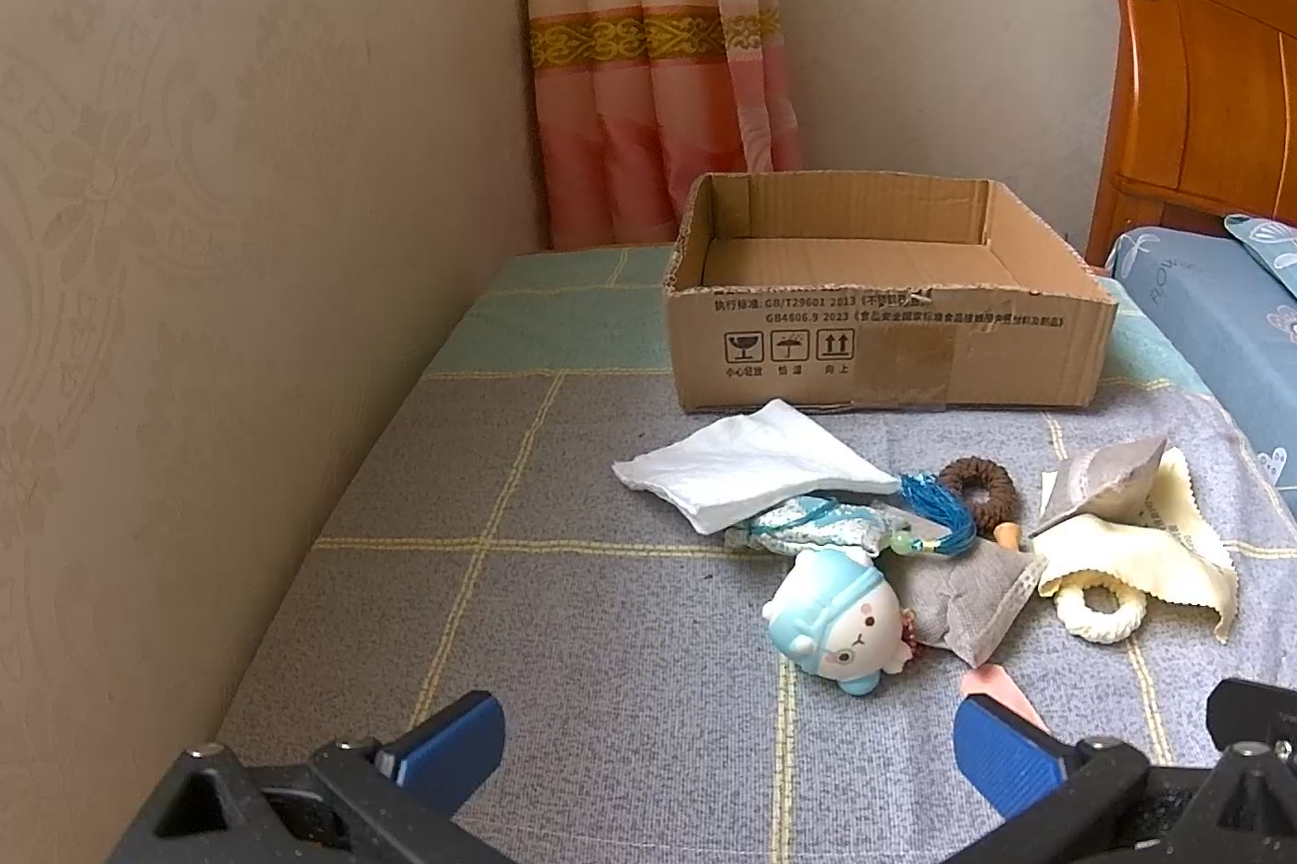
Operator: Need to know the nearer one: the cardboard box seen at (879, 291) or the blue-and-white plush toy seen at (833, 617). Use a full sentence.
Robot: The cardboard box seen at (879, 291) and the blue-and-white plush toy seen at (833, 617) differ in depth, and the closer of them is the blue-and-white plush toy.
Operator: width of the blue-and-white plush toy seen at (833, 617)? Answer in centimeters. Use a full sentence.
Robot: The blue-and-white plush toy seen at (833, 617) measures 4.4 cm across.
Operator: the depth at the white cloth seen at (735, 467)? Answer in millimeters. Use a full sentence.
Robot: The range from the camera to the white cloth seen at (735, 467) is 312 mm.
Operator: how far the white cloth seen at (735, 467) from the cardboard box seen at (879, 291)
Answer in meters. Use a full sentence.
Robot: The white cloth seen at (735, 467) and the cardboard box seen at (879, 291) are 0.120 m apart.
